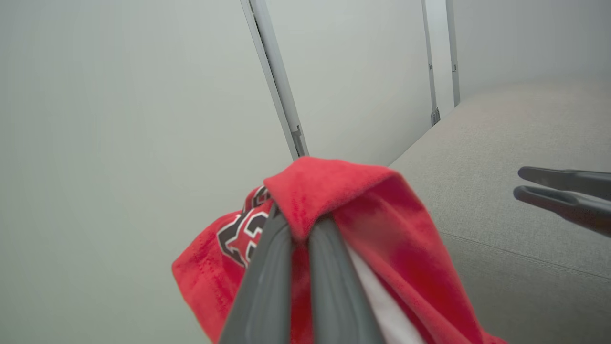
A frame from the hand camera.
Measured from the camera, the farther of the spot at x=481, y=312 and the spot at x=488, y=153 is the spot at x=488, y=153.
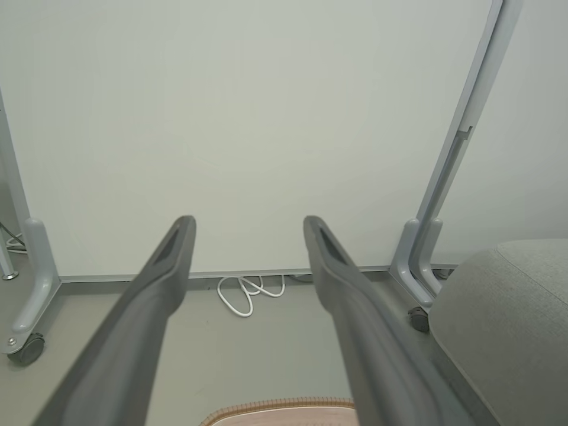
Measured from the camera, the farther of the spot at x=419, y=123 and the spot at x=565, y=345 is the spot at x=419, y=123.
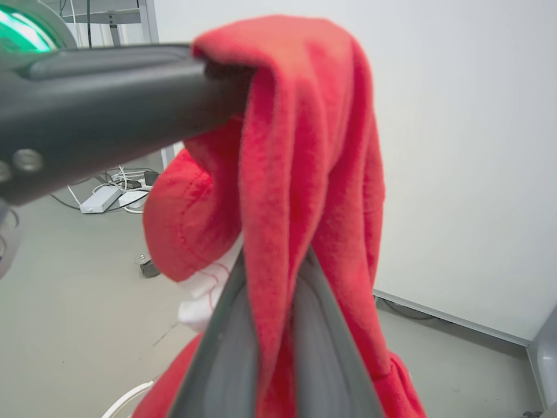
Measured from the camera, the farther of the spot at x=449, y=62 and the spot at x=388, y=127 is the spot at x=388, y=127.
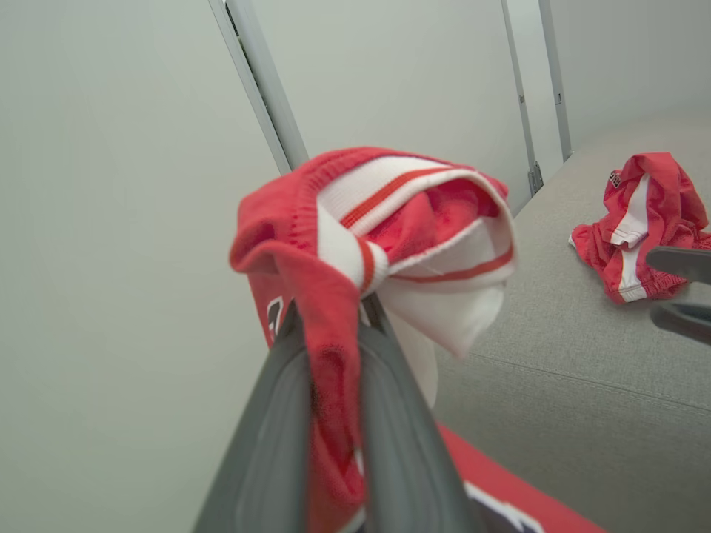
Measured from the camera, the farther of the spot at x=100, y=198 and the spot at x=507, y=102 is the spot at x=507, y=102.
